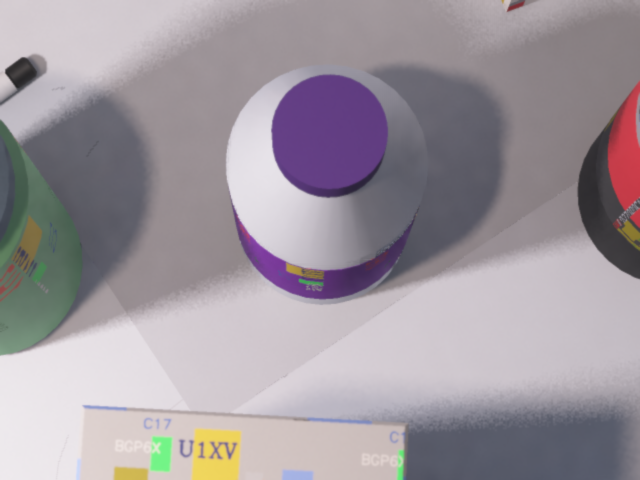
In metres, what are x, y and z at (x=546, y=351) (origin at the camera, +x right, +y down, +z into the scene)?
(0.073, 0.036, 0.620)

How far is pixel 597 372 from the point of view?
61.9cm

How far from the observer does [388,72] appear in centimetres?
63.3

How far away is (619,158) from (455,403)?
0.367 ft

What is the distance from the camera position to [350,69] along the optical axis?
53.3cm

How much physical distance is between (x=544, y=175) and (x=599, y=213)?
3.7 cm

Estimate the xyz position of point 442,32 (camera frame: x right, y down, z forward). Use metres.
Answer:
(0.041, -0.069, 0.636)

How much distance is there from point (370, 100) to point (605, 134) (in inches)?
4.57

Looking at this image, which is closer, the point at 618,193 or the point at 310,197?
the point at 310,197

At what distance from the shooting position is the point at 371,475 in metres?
0.395

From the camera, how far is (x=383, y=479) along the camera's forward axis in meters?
0.395

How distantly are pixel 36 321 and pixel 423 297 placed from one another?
0.127m

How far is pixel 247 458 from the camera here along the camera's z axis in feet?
1.298

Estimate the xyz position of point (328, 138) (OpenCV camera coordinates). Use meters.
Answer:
(0.002, -0.026, 0.489)

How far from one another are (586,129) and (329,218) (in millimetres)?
151

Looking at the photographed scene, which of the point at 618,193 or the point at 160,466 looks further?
the point at 618,193

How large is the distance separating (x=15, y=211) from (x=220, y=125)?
0.494 feet

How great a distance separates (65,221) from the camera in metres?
0.579

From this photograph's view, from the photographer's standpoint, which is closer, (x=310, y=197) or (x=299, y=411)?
(x=310, y=197)

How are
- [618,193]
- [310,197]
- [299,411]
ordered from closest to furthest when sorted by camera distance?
[310,197], [618,193], [299,411]

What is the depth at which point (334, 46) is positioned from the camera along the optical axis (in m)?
0.634

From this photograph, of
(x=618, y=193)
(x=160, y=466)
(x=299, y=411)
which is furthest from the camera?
(x=299, y=411)

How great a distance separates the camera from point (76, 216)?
2.050 ft
